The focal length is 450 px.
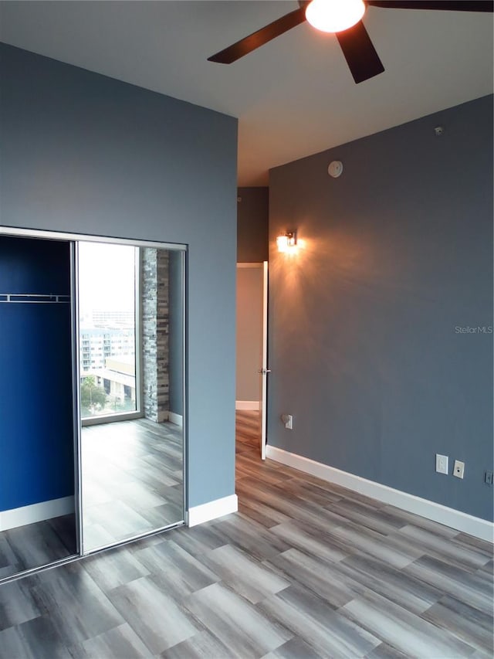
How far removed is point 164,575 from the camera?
8.71 ft

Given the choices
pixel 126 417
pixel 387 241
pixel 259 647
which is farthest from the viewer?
pixel 387 241

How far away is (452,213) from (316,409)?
2034 millimetres

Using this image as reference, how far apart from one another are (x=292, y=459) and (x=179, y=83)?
3.38m

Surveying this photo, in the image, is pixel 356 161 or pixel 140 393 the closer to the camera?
pixel 140 393

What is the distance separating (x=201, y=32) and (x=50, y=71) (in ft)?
3.04

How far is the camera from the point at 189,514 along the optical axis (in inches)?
128

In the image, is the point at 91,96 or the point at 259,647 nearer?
the point at 259,647

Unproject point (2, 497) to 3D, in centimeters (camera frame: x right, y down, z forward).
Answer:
(-170, 117, 316)

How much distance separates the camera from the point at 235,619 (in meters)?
2.29

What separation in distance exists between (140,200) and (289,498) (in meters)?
2.58

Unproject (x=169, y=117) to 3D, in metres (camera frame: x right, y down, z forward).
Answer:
(-0.53, -1.44, 3.09)

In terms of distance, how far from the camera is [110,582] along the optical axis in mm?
2578

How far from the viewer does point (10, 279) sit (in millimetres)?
3160

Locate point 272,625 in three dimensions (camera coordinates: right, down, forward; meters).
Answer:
(0.13, 1.46, 2.24)

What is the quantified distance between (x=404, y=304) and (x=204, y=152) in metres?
1.89

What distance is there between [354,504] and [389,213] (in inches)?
92.1

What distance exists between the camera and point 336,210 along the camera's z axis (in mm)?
4027

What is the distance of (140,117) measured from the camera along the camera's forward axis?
2.96m

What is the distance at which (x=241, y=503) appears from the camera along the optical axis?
363 cm

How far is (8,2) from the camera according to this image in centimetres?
210

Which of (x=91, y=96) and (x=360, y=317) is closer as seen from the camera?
(x=91, y=96)

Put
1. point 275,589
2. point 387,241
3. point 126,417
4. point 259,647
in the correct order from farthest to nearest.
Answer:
1. point 387,241
2. point 126,417
3. point 275,589
4. point 259,647
